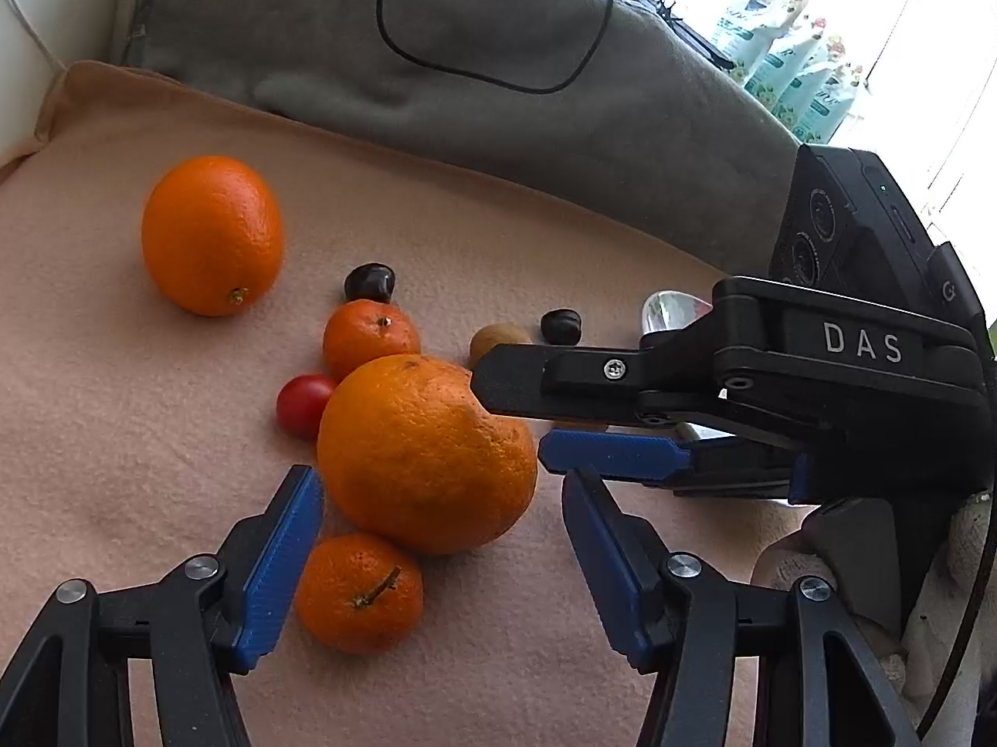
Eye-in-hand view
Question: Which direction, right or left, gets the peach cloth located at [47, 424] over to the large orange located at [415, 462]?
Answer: right

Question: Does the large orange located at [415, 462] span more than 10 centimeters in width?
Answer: no

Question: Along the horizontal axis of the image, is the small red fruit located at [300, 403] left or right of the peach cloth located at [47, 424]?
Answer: right

